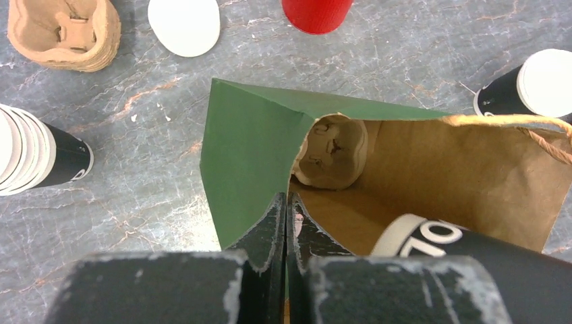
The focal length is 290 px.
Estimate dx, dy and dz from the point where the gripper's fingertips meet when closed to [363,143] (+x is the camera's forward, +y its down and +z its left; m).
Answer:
(0.207, -0.043, -0.091)

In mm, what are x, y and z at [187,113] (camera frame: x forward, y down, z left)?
(426, -73, 152)

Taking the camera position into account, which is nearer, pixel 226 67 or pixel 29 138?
pixel 29 138

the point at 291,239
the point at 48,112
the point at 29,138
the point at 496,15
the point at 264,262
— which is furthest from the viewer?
the point at 496,15

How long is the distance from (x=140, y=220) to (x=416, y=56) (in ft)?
1.627

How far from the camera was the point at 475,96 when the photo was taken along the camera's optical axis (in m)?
0.485

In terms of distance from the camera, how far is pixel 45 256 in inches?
15.39

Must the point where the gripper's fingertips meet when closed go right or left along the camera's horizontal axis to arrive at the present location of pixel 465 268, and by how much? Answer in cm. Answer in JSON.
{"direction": "right", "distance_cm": 2.2}

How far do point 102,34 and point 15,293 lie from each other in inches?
14.08

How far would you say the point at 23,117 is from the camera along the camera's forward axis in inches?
11.21

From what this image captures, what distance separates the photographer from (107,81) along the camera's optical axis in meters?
0.416

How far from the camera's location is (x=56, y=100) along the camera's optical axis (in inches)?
15.98

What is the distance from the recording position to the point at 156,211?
1.356 feet

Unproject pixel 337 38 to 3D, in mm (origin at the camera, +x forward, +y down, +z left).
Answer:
(463, -198, -75)

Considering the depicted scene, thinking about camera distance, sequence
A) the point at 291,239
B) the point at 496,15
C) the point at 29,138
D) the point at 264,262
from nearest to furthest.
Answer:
the point at 264,262 → the point at 291,239 → the point at 29,138 → the point at 496,15

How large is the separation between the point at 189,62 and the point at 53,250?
0.320 m

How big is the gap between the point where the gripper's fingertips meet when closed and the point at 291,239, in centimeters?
5.9

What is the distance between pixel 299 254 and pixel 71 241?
1.473ft

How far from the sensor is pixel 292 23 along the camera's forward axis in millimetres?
455

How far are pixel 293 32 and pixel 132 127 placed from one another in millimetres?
279

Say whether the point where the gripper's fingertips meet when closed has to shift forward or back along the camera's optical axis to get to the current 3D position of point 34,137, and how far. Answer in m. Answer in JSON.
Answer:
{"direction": "forward", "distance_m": 0.138}

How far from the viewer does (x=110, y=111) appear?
0.414 metres

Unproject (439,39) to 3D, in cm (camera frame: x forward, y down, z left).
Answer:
(48.5, -20.7, -24.9)

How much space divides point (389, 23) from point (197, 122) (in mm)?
348

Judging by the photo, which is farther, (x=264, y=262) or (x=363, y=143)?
(x=363, y=143)

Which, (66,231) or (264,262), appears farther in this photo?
(66,231)

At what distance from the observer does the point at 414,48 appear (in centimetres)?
47.8
